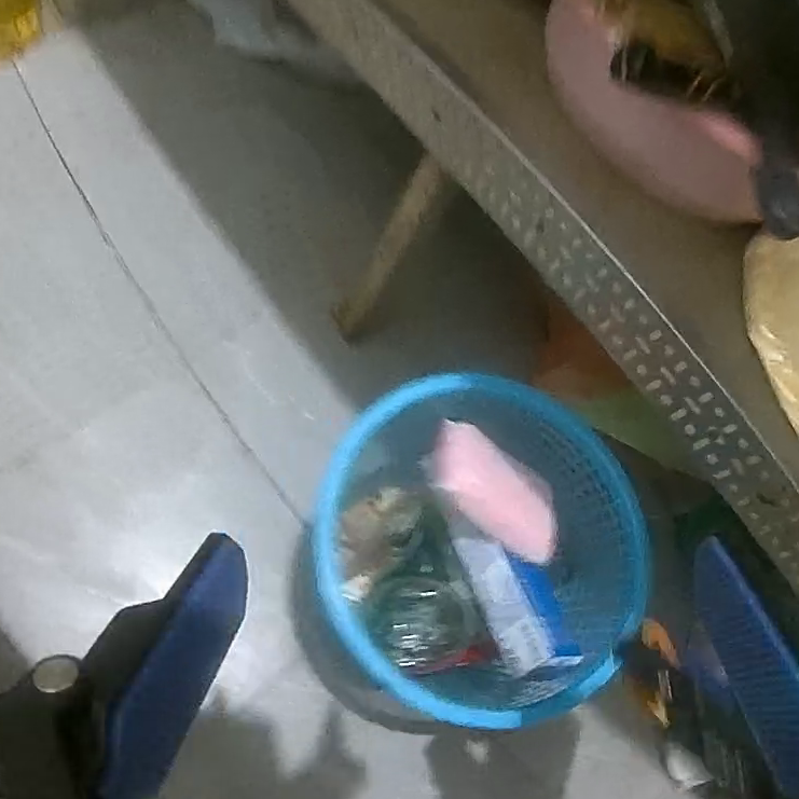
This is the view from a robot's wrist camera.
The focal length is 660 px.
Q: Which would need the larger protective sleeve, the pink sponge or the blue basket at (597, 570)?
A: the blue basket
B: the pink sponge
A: A: the blue basket
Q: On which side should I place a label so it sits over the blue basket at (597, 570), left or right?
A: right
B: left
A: A: right
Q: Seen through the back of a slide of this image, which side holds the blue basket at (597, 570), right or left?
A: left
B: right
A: A: left
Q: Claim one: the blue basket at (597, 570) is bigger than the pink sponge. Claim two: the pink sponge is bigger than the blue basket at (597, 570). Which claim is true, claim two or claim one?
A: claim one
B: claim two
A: A: claim one
